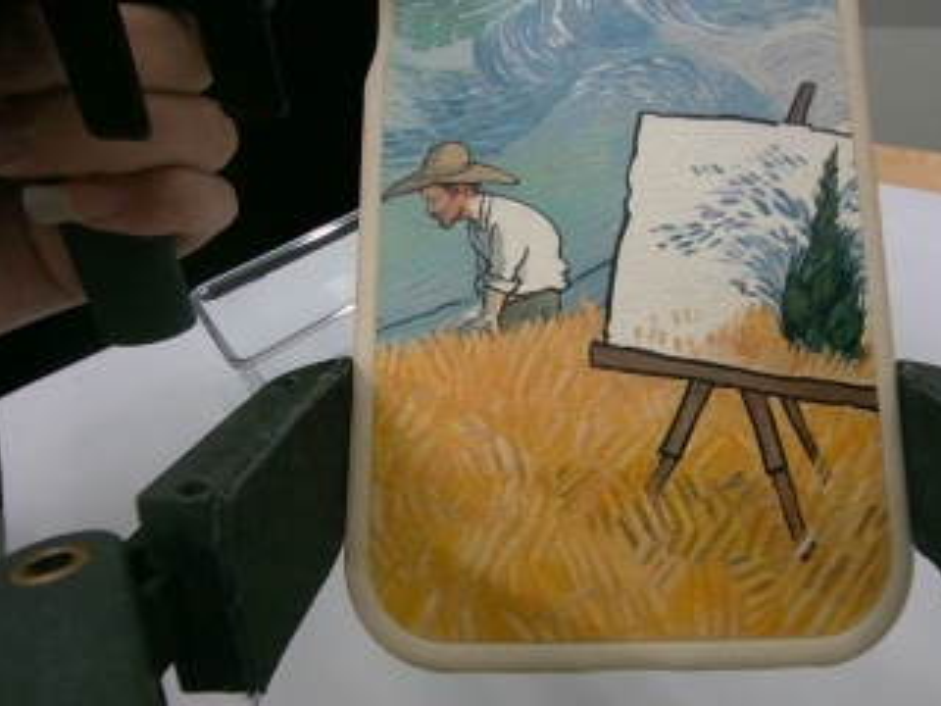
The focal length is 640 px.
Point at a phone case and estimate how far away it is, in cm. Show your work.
Position in the image: (627, 507)
Edge pixels: (357, 335), (889, 335)
Apparent size = 889 - 357 = 532 px
Actual size ≈ 7.1 cm
Distance = focal length * actual size / apparent size = 640 * 7.1 / 532 = 8.5 cm
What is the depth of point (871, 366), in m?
0.085
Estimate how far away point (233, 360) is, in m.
0.264
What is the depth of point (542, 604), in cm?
8.1
